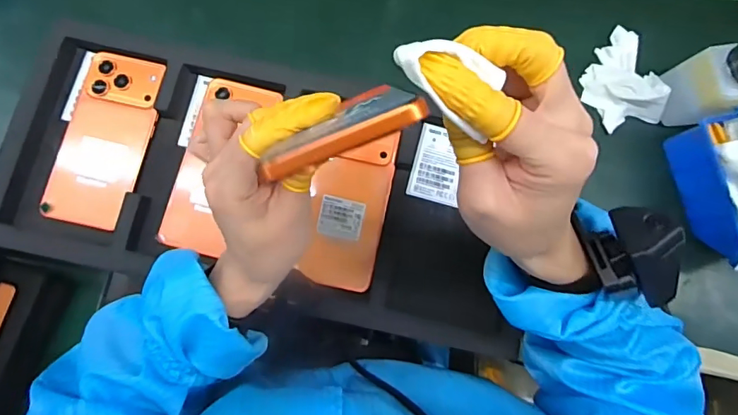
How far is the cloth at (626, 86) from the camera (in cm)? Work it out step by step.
Edges: (609, 37), (659, 121)
True span: about 9.6 cm
Apparent span = sqrt((659 - 609)^2 + (121 - 37)^2) = 98 px
Focal length: about 480 px
Depth = focal length * true span / apparent span = 480 * 9.6 / 98 = 47.0 cm
